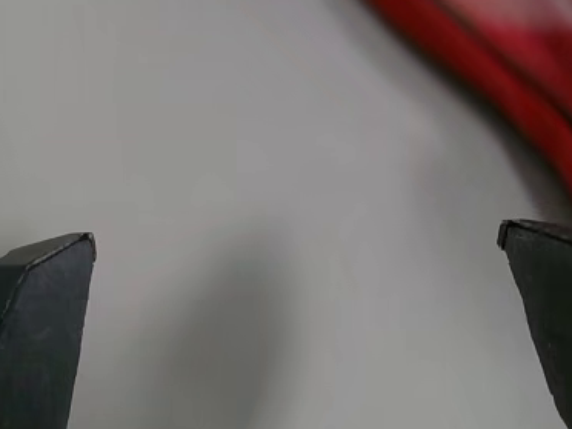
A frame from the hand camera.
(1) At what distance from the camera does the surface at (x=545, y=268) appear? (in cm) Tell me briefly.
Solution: The depth of the surface at (x=545, y=268) is 9.5 centimetres.
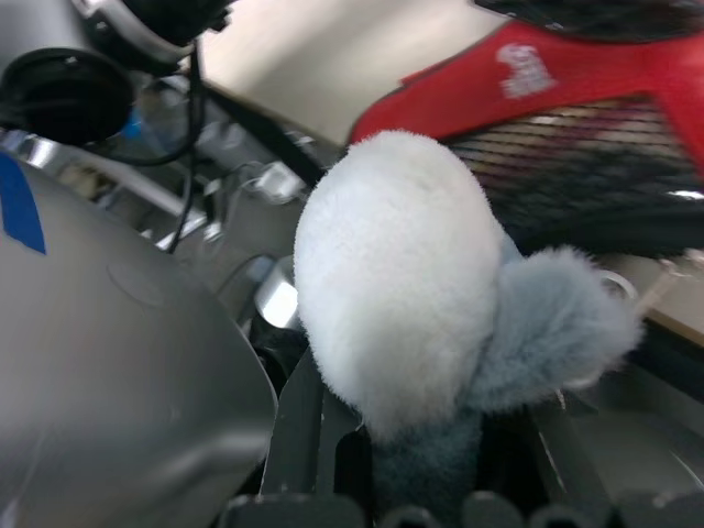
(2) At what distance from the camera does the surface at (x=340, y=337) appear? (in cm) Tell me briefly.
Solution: The depth of the surface at (x=340, y=337) is 6.3 centimetres.
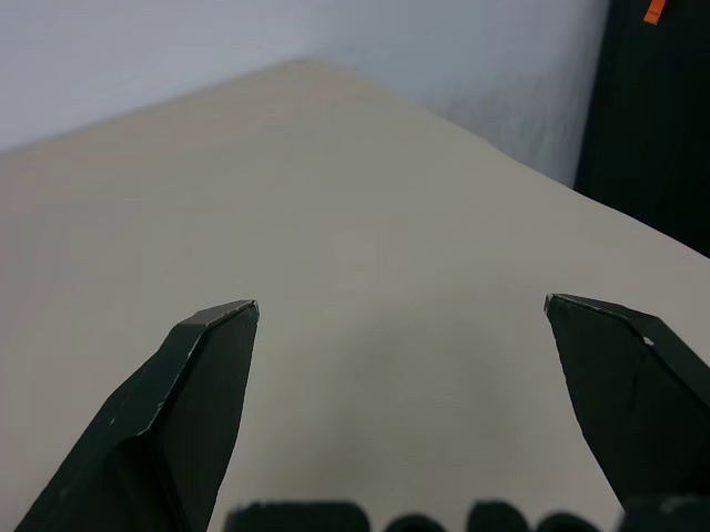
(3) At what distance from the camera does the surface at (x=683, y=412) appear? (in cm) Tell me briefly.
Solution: The depth of the surface at (x=683, y=412) is 6.3 centimetres.
